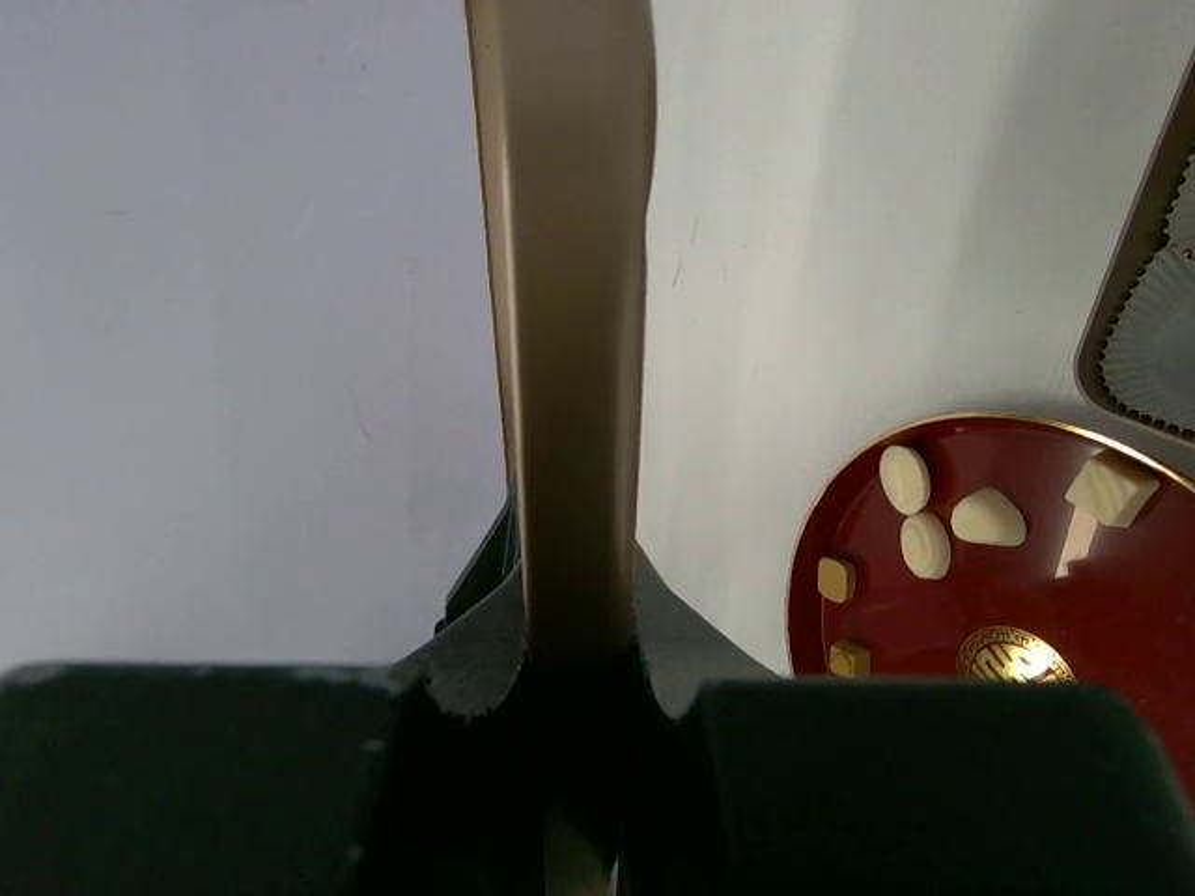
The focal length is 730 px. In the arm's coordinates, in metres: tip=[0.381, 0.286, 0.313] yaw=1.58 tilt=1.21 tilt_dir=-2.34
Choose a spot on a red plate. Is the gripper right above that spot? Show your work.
Red plate: at (1106, 596)
Going straight down, the gripper lands: right of the picture
Offset right in the picture ≈ -0.042 m
Offset up in the picture ≈ -0.078 m
Picture right, in the arm's axes = (cos(yaw), sin(yaw)) = (cos(1.58), sin(1.58)) = (-0.009, 1.000)
Picture up, in the arm's axes = (-sin(yaw), cos(yaw)) = (-1.000, -0.009)
Move = offset right × picture right + offset up × picture up = -0.042 × (-0.009, 1.000) + (-0.078) × (-1.000, -0.009) = (0.078, -0.041) m
Goal = tip + move = (0.381, 0.286) + (0.078, -0.041) = (0.459, 0.245) m
Distance to move = √(0.078² + (-0.041)²) = 0.088 m
Lined up (within 0.02 m)? 0.088 ≥ 0.02, so no
